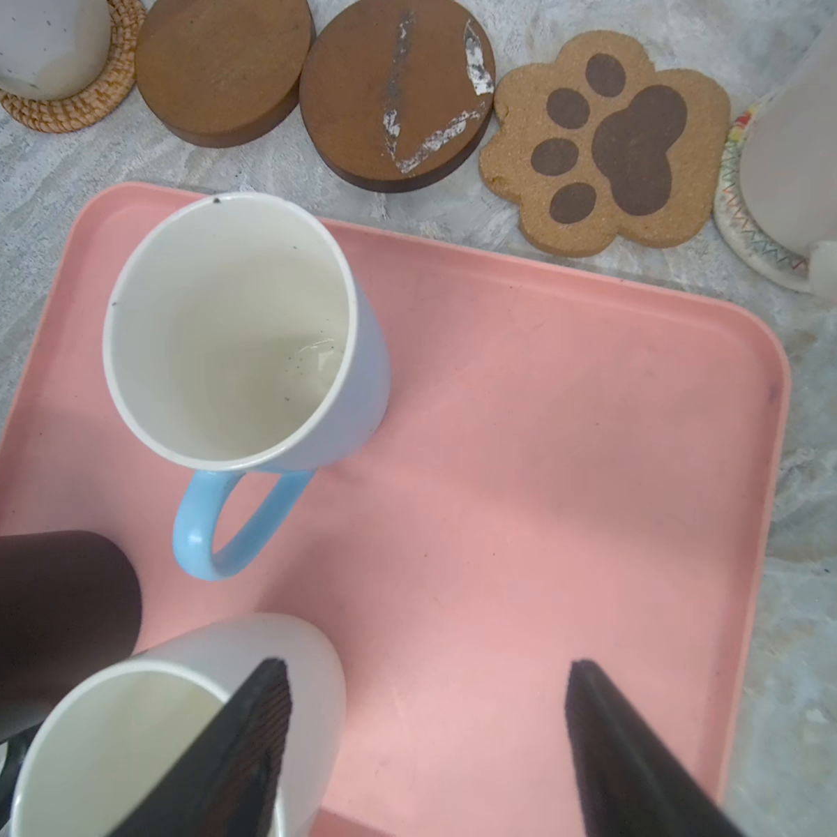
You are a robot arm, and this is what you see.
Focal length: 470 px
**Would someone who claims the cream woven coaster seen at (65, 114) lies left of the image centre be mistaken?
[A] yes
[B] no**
B

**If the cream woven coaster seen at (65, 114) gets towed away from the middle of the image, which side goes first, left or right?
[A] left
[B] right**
A

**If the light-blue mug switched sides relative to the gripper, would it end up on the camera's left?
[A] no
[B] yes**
A

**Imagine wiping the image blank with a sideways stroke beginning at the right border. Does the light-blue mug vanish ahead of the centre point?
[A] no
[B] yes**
A

